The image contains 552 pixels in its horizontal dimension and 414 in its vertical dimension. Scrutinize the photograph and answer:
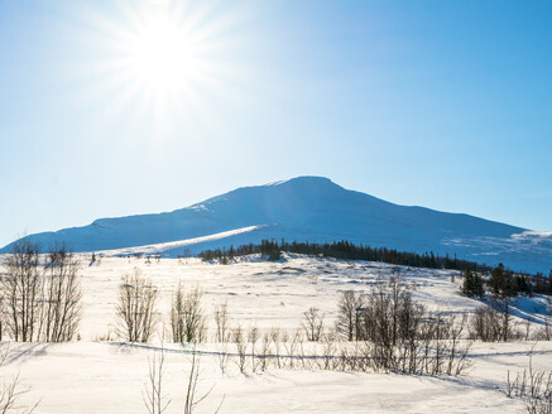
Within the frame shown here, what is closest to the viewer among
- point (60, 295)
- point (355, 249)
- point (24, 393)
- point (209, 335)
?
point (24, 393)

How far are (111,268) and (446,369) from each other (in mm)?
45741

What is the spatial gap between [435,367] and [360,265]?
144 ft

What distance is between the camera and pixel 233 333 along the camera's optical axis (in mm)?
24848

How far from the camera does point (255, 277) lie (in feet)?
159

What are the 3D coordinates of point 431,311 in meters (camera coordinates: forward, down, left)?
(34.94, 5.70, -8.10)

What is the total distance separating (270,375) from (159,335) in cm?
1392

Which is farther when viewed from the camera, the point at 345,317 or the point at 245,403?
the point at 345,317

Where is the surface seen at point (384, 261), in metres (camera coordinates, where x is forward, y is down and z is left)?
(69.32, 6.09, -11.29)

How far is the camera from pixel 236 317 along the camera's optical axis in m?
32.0

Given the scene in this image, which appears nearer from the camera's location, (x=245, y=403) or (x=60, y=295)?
(x=245, y=403)

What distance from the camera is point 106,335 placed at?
23817 mm

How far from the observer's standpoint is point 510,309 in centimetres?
4305

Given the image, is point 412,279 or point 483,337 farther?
point 412,279

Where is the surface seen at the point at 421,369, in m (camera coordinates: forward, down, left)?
(15.21, 3.86, -3.28)

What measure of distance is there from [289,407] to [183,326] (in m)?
14.0

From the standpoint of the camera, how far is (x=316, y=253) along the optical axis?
74564mm

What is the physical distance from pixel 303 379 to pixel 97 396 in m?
4.47

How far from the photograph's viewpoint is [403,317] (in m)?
17.2

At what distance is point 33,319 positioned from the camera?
2225cm

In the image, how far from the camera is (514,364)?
56.1 ft

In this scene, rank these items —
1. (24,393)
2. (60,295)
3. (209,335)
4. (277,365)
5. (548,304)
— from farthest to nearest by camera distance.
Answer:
(548,304) > (209,335) > (60,295) > (277,365) > (24,393)

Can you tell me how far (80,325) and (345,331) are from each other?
11.6 metres
